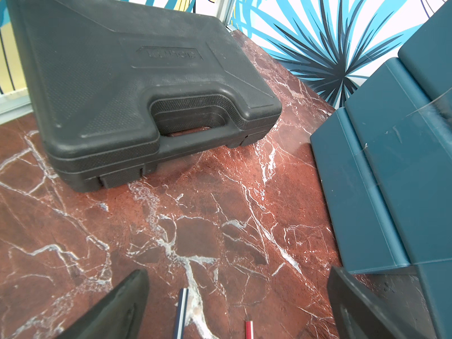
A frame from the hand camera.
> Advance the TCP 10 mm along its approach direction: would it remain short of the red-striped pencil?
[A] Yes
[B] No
[A] Yes
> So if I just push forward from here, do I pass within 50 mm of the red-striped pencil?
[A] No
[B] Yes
[A] No
